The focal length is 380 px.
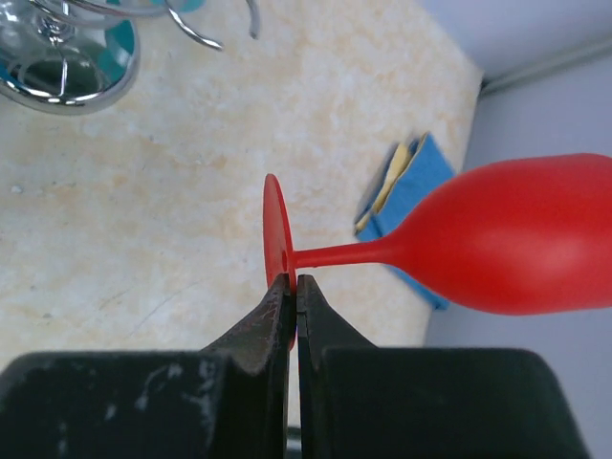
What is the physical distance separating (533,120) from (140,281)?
0.720 metres

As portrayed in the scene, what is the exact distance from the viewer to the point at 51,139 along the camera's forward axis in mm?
349

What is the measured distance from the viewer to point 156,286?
398 mm

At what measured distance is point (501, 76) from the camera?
2.479 ft

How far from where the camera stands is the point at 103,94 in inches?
14.27

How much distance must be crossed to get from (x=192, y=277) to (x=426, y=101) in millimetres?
495

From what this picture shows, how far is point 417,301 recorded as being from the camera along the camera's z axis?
619 millimetres

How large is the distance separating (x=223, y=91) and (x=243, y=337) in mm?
415

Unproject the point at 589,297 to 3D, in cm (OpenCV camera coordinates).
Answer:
(12.7, 2.9, 16.5)

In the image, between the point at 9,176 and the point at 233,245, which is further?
the point at 233,245

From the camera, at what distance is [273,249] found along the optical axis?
0.165 metres

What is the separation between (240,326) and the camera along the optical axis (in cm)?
9.4

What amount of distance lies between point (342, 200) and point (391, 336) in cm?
22.8

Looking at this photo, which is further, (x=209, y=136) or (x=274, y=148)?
(x=274, y=148)

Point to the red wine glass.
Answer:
(507, 240)

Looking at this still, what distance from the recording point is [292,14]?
0.501 metres

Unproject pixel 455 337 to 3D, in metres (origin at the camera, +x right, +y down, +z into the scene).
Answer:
(0.261, 0.182, 0.651)

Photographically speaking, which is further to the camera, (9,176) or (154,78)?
(154,78)
